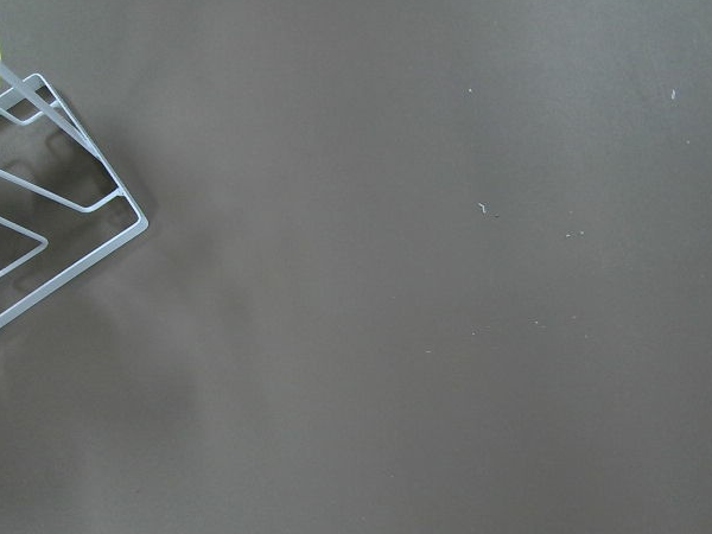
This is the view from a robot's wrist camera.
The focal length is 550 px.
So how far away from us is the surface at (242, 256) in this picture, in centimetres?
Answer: Looks like 37.2 centimetres.
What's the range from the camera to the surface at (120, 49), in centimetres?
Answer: Depth: 39.8 centimetres.
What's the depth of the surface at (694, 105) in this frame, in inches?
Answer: About 15.6 inches from the camera.
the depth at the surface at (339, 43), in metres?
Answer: Estimated at 0.401 metres.
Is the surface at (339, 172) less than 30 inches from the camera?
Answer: Yes.
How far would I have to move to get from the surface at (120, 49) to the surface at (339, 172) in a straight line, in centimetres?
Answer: About 18.3 centimetres apart.
